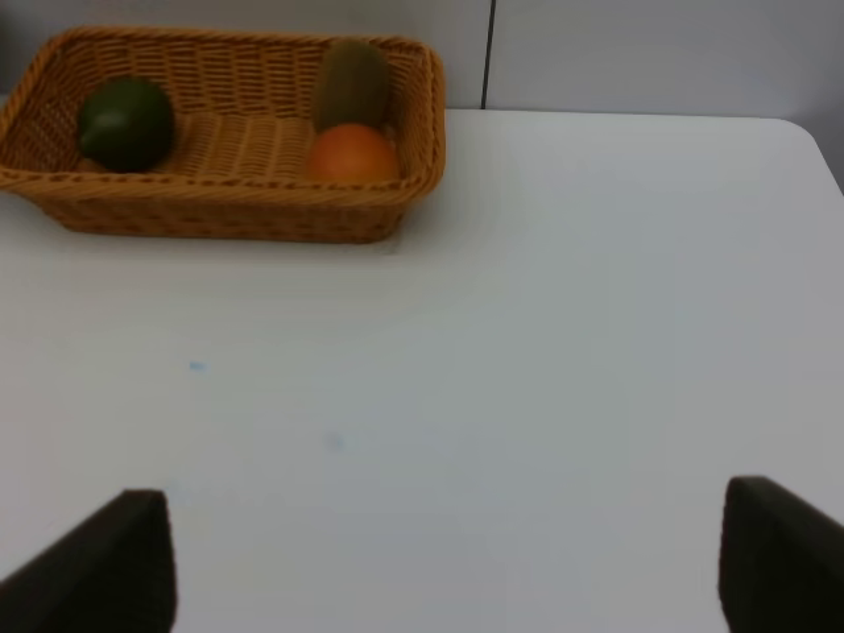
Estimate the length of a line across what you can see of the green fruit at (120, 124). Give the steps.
True span ≈ 6.6 cm
Edges: (78, 124), (174, 124)
Span in the image = 174 - 78 = 96 px
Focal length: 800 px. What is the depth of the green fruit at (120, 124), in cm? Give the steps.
Distance = focal length × true span / span in the image = 800 × 6.6 / 96 = 55.0 cm
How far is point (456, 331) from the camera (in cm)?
51.5
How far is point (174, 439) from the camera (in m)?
0.447
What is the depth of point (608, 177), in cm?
63.9
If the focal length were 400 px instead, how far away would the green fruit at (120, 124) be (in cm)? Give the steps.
Distance = focal length × true span / span in the image = 400 × 6.6 / 96 = 27.5 cm
